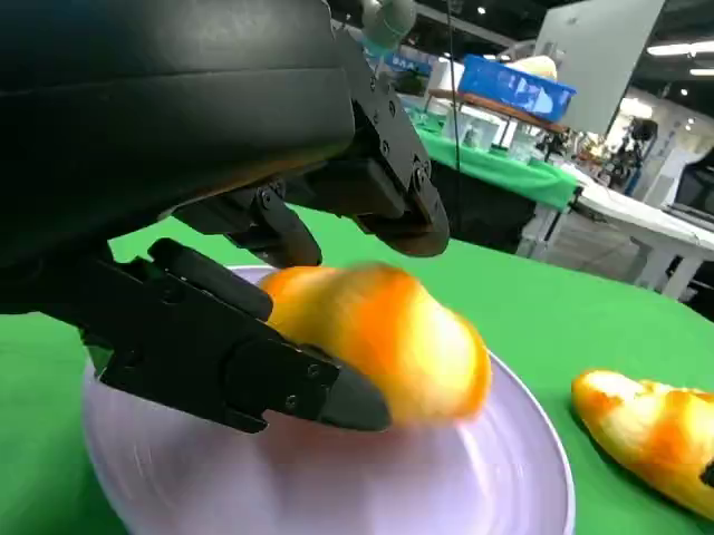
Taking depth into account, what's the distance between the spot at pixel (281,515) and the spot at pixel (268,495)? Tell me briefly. Estimated: 0.9 cm.
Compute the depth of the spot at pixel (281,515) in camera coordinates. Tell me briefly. Around 14.4 cm.
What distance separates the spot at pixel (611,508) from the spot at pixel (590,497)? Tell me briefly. Straight line: 0.9 cm.
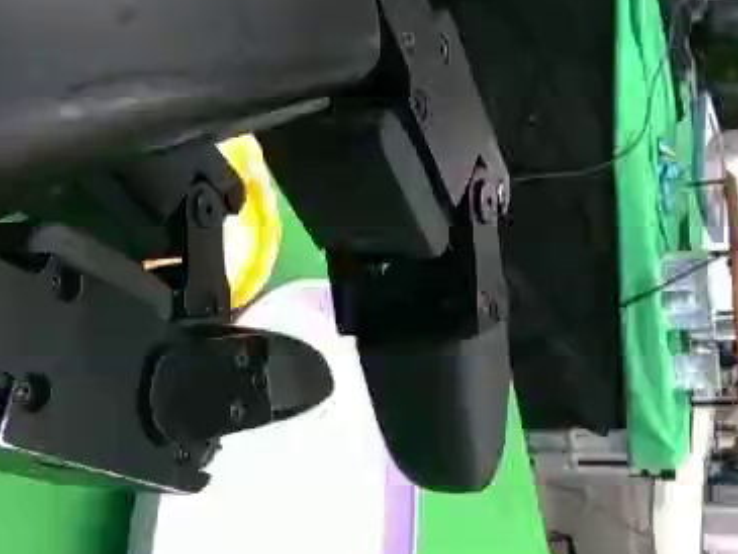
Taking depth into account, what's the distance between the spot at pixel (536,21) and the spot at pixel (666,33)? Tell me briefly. Estimated: 28.0 cm.
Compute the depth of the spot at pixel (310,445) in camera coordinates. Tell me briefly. Around 35.8 cm.
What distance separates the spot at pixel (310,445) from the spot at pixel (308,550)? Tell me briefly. Straight line: 4.6 cm.
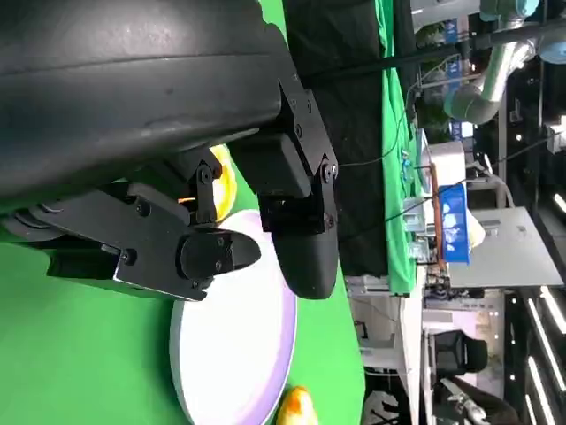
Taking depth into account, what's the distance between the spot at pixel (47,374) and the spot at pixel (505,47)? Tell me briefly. Estimated: 155.1 cm.
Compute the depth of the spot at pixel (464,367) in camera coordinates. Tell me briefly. Around 301.7 cm.
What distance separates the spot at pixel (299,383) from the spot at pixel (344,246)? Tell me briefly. Straight line: 64.3 cm.
